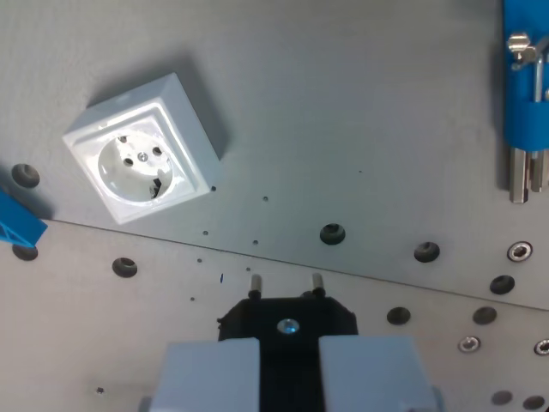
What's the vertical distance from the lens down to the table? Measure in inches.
12 inches
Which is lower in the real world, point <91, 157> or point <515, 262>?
point <515, 262>
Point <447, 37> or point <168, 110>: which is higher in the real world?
point <168, 110>
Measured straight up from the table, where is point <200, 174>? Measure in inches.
2 inches
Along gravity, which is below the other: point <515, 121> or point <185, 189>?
point <515, 121>
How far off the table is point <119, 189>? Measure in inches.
2 inches
